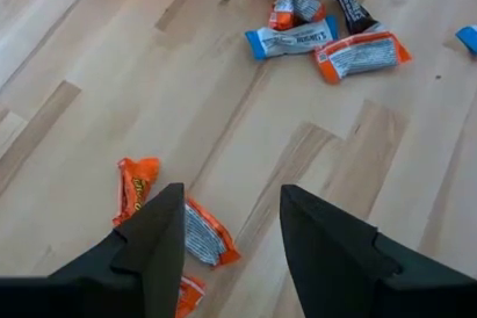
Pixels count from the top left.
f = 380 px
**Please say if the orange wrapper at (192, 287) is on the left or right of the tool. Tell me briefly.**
Left, as far as I can tell.

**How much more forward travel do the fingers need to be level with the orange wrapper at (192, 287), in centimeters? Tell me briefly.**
That'd be 13.5 cm.

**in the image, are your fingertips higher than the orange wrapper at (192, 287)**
Yes.

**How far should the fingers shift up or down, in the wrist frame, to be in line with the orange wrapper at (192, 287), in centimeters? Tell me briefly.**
15.4 cm down in the wrist view.

